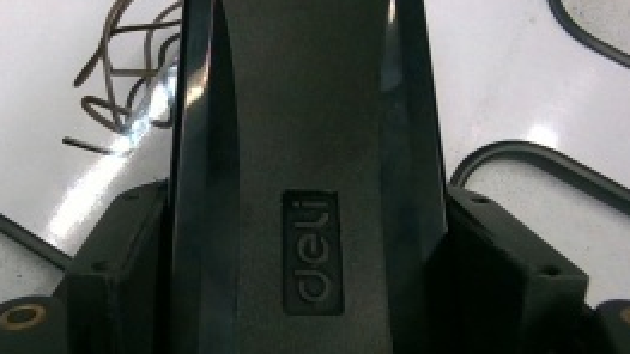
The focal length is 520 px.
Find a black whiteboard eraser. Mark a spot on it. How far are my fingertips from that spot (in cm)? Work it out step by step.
Where the fingertips would meet: at (298, 223), depth ≈ 11.4 cm
Black whiteboard eraser: at (310, 199), depth ≈ 8.1 cm
Forward = object depth − fingertip depth = 8.1 − 11.4 = -3.3 cm
Right of the fingertips ≈ -0.1 cm
Down from the fingertips ≈ -0.6 cm
Distance = √(forward² + right² + down²) = √((-3.3)² + (-0.1)² + (-0.6)²) = 3.4 cm
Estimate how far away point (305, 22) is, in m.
0.092
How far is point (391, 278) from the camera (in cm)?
7.8
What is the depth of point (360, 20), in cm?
9.3
